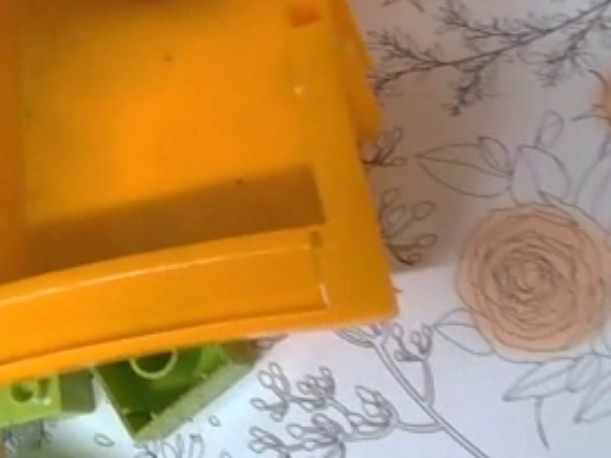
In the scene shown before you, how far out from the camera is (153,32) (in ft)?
0.876

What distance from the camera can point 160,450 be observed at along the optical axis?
0.245 metres

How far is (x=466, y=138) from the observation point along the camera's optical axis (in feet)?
0.787

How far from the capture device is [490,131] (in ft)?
0.783

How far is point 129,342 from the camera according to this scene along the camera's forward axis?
216 millimetres

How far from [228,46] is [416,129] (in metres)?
0.063

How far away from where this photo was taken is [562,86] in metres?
0.236

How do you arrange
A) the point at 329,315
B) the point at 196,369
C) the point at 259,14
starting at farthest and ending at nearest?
the point at 259,14 > the point at 196,369 > the point at 329,315

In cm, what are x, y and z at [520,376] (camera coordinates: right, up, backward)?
(5.4, -3.6, -22.5)

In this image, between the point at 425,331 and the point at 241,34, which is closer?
the point at 425,331

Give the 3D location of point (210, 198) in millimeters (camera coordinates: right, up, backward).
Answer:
(-27, 9, -252)

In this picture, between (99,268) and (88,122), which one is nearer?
(99,268)

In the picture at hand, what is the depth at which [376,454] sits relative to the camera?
230 mm

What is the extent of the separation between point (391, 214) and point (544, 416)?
0.064 m

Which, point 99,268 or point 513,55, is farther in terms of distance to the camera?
point 513,55

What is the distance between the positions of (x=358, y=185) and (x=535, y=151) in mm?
72

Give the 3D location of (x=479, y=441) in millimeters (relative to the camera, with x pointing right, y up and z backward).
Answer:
(43, -52, -225)

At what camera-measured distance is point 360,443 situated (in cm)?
23.2

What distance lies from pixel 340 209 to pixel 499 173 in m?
0.067

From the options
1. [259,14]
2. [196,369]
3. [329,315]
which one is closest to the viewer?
[329,315]

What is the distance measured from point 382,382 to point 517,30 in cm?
10.4

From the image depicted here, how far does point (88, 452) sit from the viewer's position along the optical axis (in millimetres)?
250
